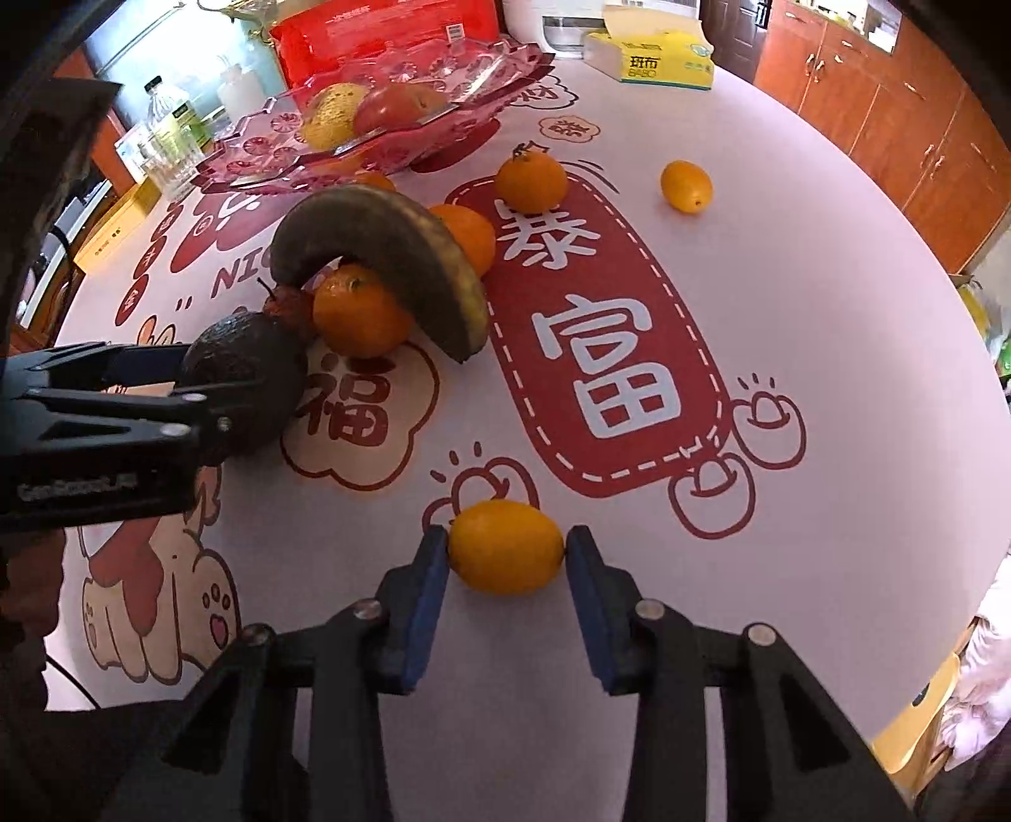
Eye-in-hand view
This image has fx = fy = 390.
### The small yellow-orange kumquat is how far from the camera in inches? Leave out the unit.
4.2

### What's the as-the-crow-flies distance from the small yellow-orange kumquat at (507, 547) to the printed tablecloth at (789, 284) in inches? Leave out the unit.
8.5

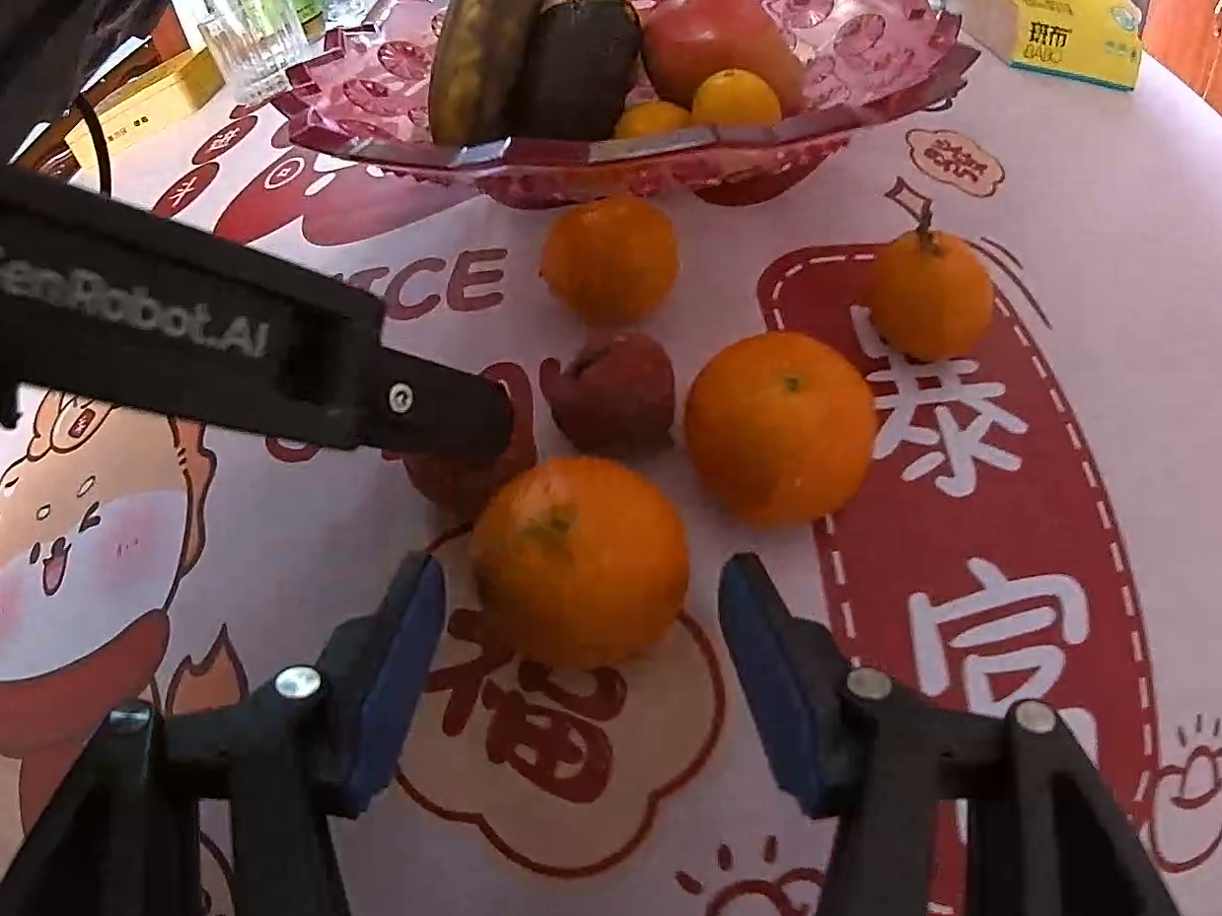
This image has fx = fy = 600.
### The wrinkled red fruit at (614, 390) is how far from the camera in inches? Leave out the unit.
5.6

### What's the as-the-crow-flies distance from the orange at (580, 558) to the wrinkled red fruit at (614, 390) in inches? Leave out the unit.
1.9

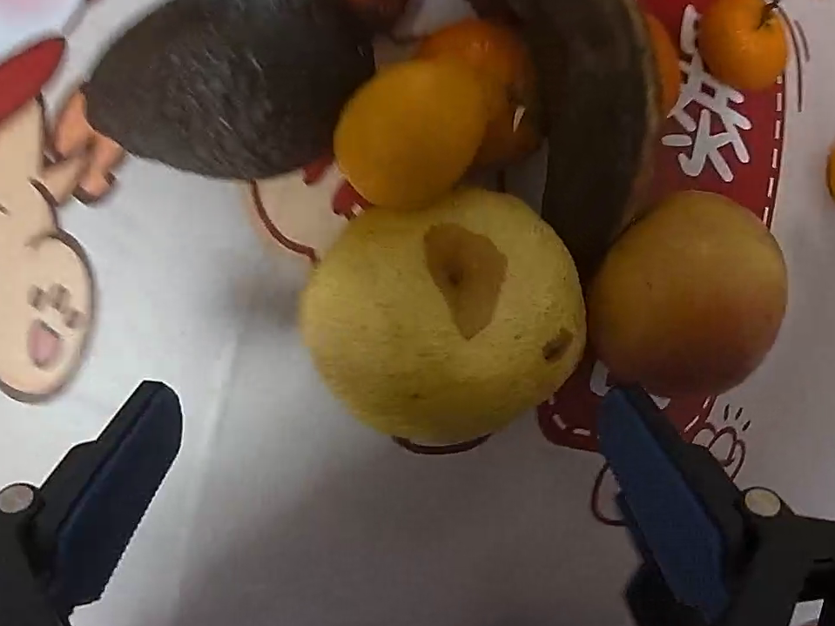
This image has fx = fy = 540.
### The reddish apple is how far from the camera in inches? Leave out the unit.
4.7

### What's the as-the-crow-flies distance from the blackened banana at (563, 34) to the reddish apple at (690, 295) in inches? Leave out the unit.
2.8

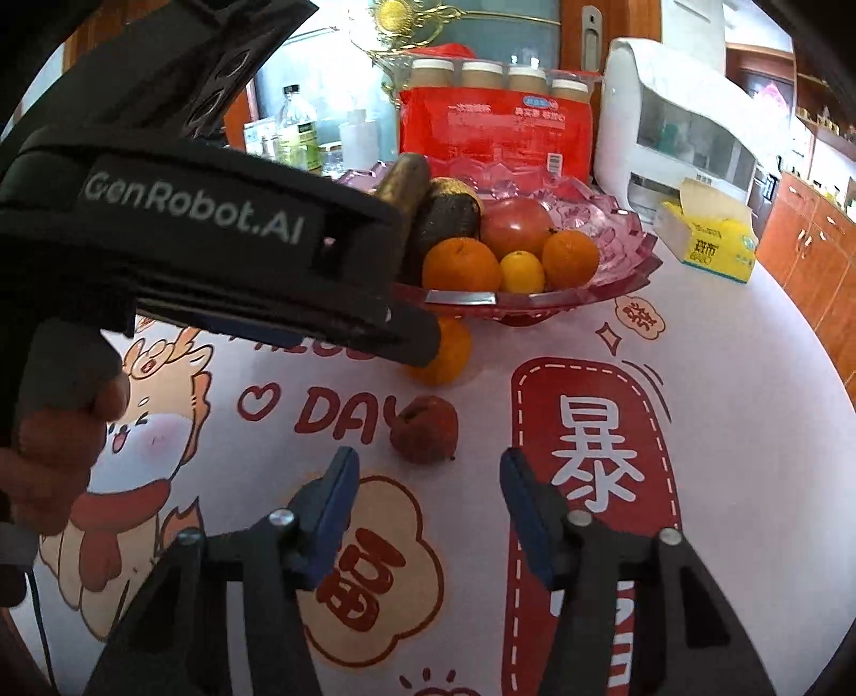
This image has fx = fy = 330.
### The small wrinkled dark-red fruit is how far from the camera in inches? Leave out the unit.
5.5

